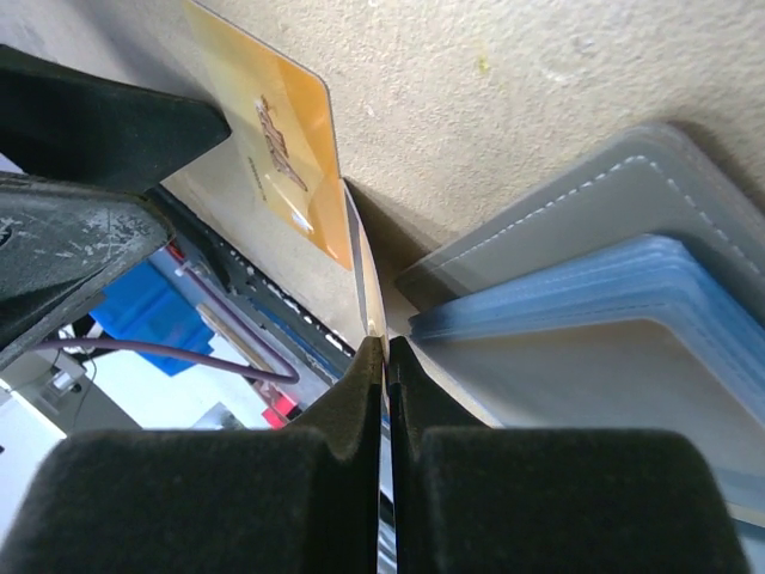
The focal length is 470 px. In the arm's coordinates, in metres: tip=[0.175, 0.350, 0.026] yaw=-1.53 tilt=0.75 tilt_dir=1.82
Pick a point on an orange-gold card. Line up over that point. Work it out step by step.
Orange-gold card: pixel (275, 102)
Going straight down, the gripper lands at: (415, 314)
Error right in the image ~ -0.053 m
Error up in the image ~ 0.055 m
Image right, in the arm's axes = (cos(yaw), sin(yaw)) = (cos(-1.53), sin(-1.53)) = (0.041, -0.999)
Image up, in the arm's axes = (-sin(yaw), cos(yaw)) = (0.999, 0.041)
Move = error right * image right + error up * image up = -0.053 * (0.041, -0.999) + 0.055 * (0.999, 0.041) = (0.053, 0.055) m
New position = tip + move = (0.175, 0.350) + (0.053, 0.055) = (0.228, 0.405) m
Length of the move = sqrt(0.053**2 + 0.055**2) = 0.076 m
Lined up before moving (within 0.02 m)? 0.076 >= 0.02, so no
